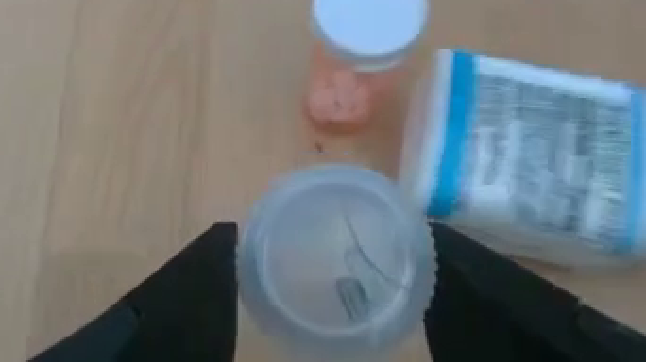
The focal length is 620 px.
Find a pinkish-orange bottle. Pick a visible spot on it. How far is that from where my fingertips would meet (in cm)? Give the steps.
Where the fingertips would meet: at (323, 267), depth ≈ 10.9 cm
Pinkish-orange bottle: at (371, 0), depth ≈ 14.1 cm
Ahead = object depth − fingertip depth = 14.1 − 10.9 = 3.2 cm
Right of the fingertips ≈ 1.4 cm
Down from the fingertips ≈ -5.5 cm
Straight-line distance = √(ahead² + right² + down²) = √(3.2² + 1.4² + (-5.5)²) = 6.5 cm
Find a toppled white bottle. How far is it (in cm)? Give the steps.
Location: (552, 164)
Edges: (561, 262), (597, 79)
Size in pixels = √((597 − 561)² + (262 − 79)²) = 187 px
Real size ≈ 4.9 cm
Distance from the camera = focal length × real size ÷ size in pixels = 620 × 4.9 ÷ 187 = 16.2 cm
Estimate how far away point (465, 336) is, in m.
0.09
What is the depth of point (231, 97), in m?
0.20
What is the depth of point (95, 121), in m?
0.20
